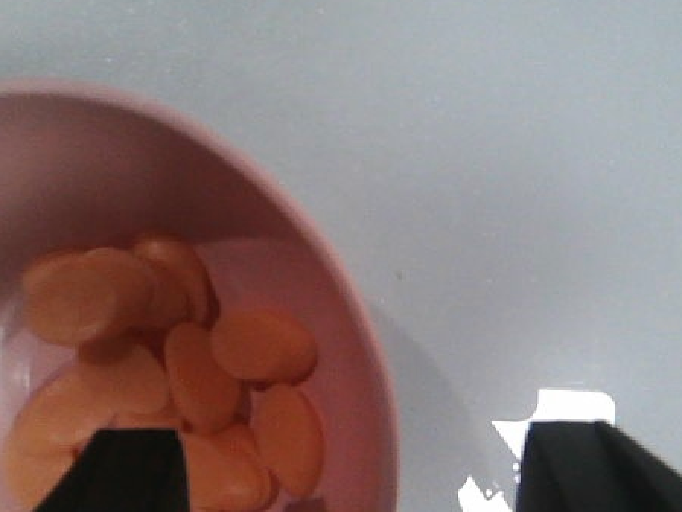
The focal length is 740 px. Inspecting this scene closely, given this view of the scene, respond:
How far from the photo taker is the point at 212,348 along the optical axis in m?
0.175

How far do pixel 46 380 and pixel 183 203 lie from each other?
5.9 cm

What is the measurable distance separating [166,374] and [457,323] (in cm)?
7.5

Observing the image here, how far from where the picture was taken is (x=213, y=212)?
18.0 cm

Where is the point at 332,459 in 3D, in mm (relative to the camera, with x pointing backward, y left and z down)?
(-172, 2, 47)

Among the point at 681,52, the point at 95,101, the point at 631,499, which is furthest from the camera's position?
the point at 681,52

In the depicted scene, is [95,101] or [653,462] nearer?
[653,462]

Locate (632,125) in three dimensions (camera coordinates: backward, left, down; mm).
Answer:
(-193, -75, -33)

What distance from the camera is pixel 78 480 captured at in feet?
0.299

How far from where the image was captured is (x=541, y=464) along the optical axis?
0.100 m

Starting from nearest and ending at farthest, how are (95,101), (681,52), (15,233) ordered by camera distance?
(95,101) < (15,233) < (681,52)

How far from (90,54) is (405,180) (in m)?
0.086

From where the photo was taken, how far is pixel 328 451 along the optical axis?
17.3 cm

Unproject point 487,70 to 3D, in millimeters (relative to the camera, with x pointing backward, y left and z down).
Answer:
(-198, -39, -49)

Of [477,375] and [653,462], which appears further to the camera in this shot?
[477,375]

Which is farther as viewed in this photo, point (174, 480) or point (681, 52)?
point (681, 52)

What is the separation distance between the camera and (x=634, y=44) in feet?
0.636

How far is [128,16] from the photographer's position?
0.630ft

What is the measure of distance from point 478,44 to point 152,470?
145mm

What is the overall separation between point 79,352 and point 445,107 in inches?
4.35

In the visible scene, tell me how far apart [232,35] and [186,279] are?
0.215ft

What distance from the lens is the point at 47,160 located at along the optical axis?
0.160m

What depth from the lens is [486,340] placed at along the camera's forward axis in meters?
0.193
